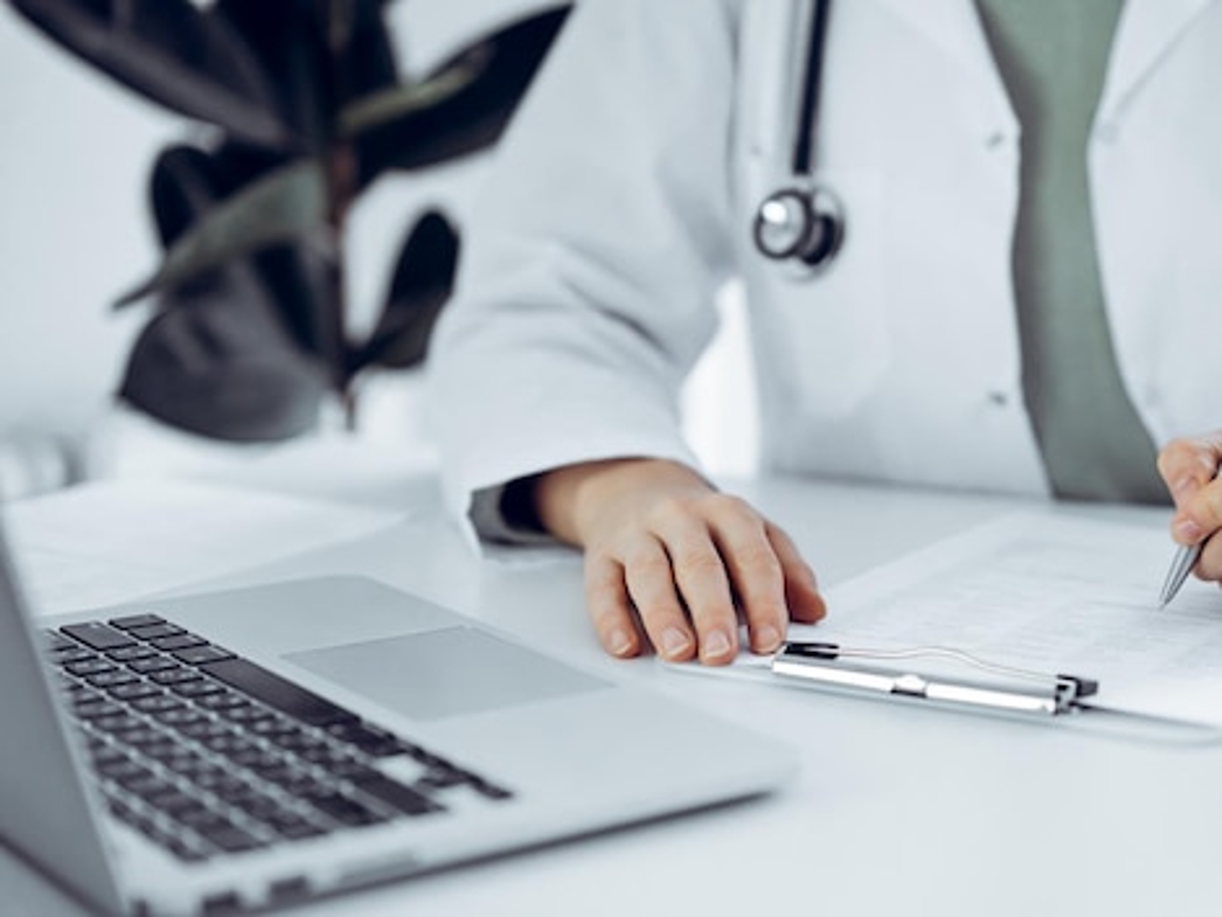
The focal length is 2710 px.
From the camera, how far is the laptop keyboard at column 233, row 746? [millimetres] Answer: Roughly 806 millimetres.
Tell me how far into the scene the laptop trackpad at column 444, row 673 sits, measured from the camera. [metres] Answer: Looks like 0.895 metres.
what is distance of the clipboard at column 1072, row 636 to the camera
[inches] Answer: Roughly 38.1 inches.
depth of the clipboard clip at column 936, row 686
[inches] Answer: Looks like 35.5 inches.
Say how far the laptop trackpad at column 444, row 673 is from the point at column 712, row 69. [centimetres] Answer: ~49.9 centimetres
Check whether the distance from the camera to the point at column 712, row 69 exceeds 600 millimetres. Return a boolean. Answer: true
